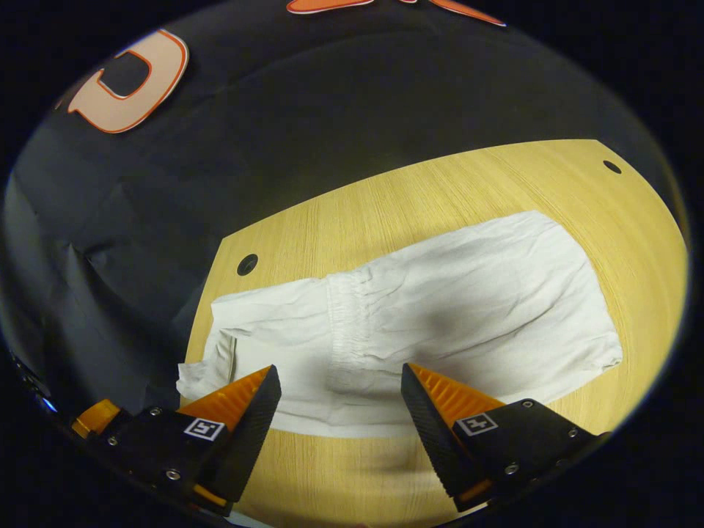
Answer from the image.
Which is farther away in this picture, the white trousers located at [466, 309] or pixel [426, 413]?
white trousers located at [466, 309]
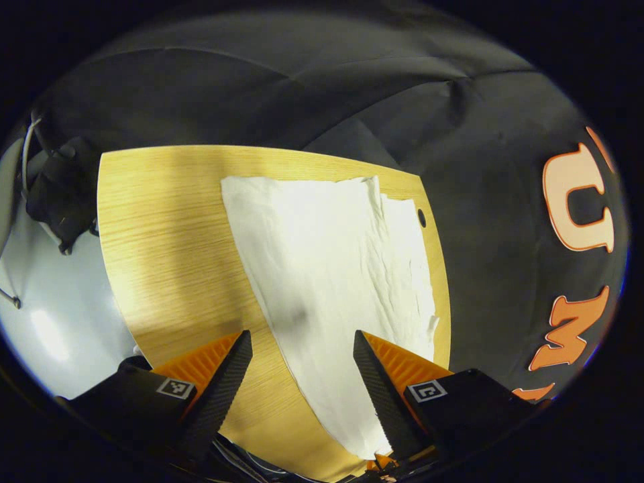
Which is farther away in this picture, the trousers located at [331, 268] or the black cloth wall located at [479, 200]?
black cloth wall
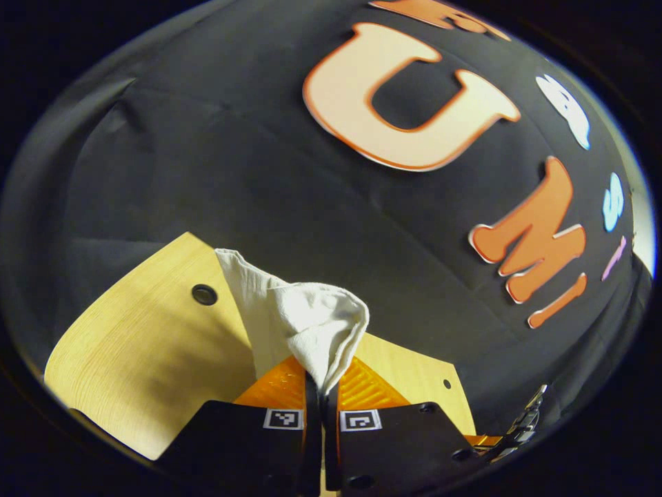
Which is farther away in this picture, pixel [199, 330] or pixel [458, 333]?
pixel [458, 333]
